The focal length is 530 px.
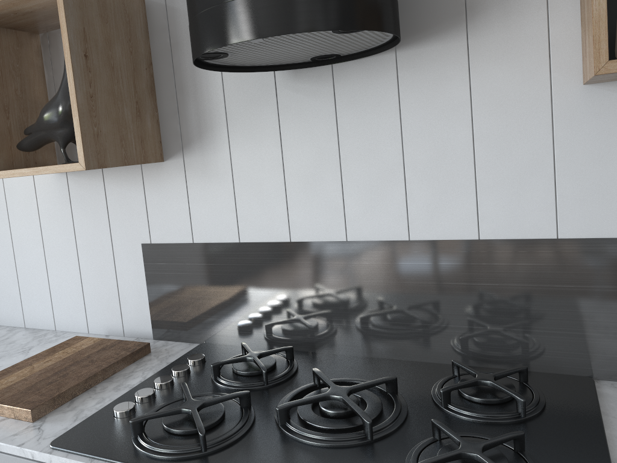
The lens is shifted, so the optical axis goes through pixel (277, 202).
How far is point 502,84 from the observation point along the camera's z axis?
111 cm

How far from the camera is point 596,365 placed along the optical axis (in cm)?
110

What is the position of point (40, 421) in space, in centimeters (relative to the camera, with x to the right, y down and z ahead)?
(-52, 48, 117)

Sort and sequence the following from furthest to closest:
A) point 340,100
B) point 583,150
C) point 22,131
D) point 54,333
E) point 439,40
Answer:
point 54,333
point 22,131
point 340,100
point 439,40
point 583,150

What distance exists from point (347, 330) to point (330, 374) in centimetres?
13

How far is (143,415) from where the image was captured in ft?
3.44

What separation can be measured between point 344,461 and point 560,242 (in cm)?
62

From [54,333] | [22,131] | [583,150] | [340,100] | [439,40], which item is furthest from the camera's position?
[54,333]

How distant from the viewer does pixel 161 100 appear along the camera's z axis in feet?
4.90

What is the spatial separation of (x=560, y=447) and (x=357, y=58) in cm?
86

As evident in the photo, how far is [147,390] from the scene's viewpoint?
122cm

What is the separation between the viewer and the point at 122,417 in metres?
1.13

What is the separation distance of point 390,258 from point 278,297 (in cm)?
33

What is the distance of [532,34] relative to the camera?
42.2 inches

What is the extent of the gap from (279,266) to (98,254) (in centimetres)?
64

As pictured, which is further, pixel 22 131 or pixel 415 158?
pixel 22 131

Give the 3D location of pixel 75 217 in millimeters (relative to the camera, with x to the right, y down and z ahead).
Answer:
(-646, 48, 1702)

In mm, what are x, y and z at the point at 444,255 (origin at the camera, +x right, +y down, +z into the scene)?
(379, 120, 1206)

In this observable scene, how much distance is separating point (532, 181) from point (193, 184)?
2.80 ft

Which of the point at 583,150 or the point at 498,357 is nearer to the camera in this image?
the point at 583,150

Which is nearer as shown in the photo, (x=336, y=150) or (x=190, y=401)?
(x=190, y=401)

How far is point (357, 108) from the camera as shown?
4.10ft

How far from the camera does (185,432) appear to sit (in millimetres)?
1016
